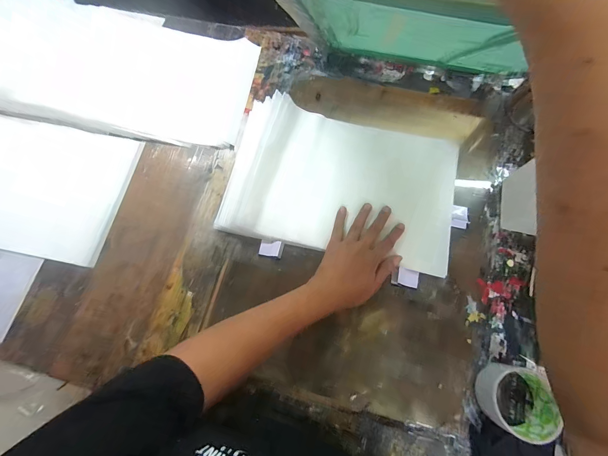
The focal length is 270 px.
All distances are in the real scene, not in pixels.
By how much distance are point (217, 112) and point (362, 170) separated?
1.875 ft

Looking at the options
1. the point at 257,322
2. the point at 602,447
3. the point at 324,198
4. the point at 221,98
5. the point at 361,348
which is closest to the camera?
the point at 602,447

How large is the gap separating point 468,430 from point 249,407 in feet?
1.017

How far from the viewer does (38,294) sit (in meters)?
0.463

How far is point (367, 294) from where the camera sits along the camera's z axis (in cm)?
41.2

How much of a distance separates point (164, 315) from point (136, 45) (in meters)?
0.676

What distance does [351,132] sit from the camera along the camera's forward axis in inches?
20.21

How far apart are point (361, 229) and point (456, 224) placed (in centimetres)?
16.8

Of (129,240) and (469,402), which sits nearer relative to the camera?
(469,402)

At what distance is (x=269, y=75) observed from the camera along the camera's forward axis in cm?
57.2

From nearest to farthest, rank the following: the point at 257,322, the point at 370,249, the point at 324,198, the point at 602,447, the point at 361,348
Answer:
the point at 602,447 → the point at 257,322 → the point at 370,249 → the point at 324,198 → the point at 361,348

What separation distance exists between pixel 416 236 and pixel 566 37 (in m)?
0.366

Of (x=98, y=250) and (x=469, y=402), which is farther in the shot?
(x=98, y=250)

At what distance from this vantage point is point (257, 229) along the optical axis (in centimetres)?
45.7

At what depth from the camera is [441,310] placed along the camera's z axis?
0.427 meters

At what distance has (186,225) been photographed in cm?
48.4

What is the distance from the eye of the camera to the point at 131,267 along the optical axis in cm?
47.0

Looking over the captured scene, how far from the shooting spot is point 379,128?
522 mm

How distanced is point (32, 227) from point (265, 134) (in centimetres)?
57.5

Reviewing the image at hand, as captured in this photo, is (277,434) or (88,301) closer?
(277,434)

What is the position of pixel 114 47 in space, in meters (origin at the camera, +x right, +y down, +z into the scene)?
(-0.461, -0.438, 0.665)

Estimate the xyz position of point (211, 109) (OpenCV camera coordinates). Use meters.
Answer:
(-0.282, -0.362, 0.834)

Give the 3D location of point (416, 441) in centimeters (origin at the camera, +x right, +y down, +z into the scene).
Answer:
(15.6, 29.7, 38.0)
